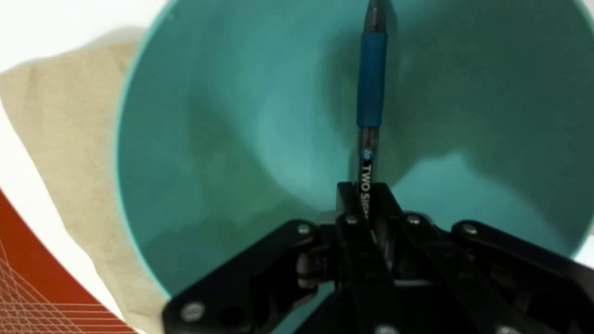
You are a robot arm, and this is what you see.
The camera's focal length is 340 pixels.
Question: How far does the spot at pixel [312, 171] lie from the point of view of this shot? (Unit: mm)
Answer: Approx. 176 mm.

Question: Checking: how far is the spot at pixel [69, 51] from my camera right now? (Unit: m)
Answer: Approx. 0.163 m.

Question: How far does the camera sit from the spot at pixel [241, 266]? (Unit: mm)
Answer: Approx. 100 mm.

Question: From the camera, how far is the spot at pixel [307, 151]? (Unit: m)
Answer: Approx. 0.173 m.

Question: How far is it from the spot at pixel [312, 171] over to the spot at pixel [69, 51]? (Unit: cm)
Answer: Approx. 13.0 cm.

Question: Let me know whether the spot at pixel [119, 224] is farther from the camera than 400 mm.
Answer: Nope.

